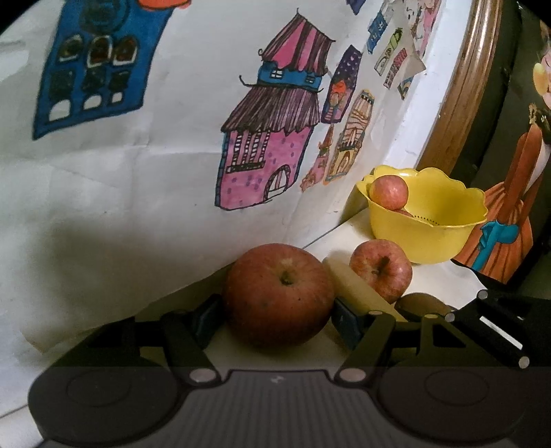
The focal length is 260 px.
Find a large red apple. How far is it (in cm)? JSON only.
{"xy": [278, 292], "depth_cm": 12.4}
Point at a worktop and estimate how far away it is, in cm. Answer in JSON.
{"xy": [431, 278], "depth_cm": 34.7}
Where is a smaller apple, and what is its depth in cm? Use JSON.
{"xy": [382, 272], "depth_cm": 21.5}
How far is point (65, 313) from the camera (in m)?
0.065
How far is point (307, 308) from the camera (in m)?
0.125
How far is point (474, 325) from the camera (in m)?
0.110
